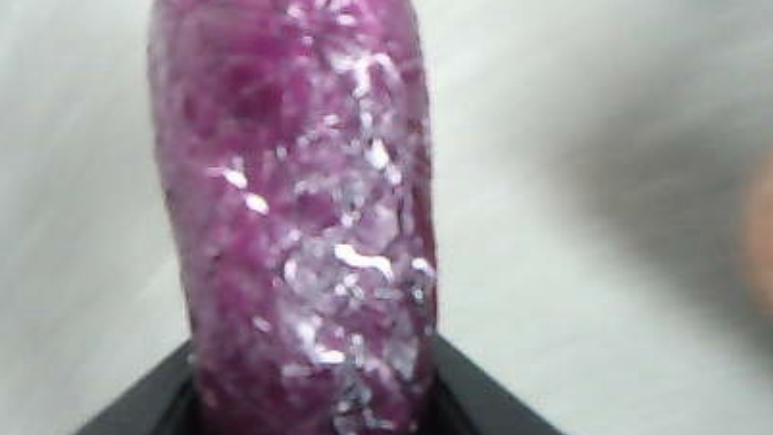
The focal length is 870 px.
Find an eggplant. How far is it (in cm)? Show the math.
Position in the image: (300, 239)
Endpoints: (181, 275), (434, 252)
Apparent span = sqrt((434 - 181)^2 + (275 - 252)^2) = 254 px
True span: about 2.9 cm
Depth = focal length * true span / apparent span = 870 * 2.9 / 254 = 9.9 cm
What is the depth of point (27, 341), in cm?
39.1
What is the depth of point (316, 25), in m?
0.092
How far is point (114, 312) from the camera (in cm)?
39.6
